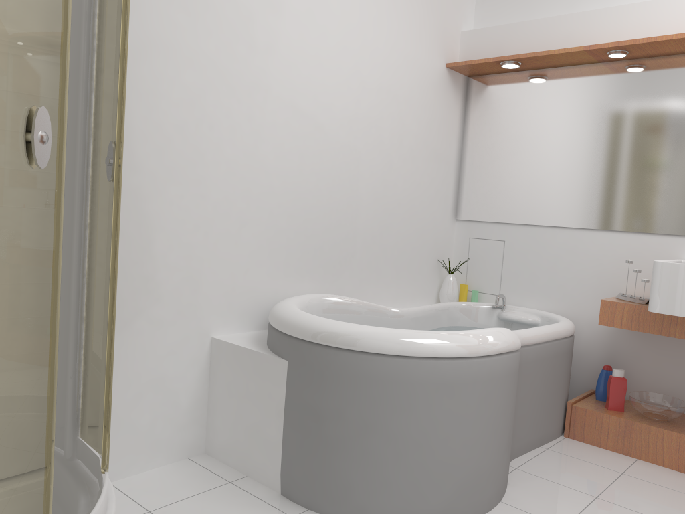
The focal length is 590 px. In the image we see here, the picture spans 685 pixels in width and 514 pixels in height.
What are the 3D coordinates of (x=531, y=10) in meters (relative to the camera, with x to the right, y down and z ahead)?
(1.09, -1.42, 3.42)

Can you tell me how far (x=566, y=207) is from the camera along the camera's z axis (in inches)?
129

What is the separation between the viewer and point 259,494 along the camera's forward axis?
2.13 m

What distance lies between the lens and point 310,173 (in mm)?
2737

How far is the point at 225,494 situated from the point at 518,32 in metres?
2.81

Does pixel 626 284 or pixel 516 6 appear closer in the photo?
pixel 626 284

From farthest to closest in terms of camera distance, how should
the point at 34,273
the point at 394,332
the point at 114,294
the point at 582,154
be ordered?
the point at 582,154
the point at 394,332
the point at 114,294
the point at 34,273

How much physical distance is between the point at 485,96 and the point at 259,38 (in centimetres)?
169

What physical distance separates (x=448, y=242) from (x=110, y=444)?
7.58 ft

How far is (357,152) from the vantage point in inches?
117

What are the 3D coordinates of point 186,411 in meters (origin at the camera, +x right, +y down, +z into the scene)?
(-0.62, 0.61, 2.36)

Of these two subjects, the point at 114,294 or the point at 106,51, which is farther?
the point at 106,51

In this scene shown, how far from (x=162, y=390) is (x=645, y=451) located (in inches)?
84.7

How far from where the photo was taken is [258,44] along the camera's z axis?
2.44 m

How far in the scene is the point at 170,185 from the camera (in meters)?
2.20

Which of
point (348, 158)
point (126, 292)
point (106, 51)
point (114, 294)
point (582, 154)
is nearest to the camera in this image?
point (114, 294)

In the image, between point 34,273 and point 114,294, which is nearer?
point 34,273

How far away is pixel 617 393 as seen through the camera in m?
2.88

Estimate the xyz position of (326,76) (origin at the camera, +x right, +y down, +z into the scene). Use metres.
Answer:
(-0.07, -0.84, 2.75)

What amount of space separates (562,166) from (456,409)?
1869 mm

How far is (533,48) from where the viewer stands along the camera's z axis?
3.27 meters

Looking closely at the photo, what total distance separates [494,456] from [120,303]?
1.43 m

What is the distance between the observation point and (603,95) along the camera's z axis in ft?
10.4
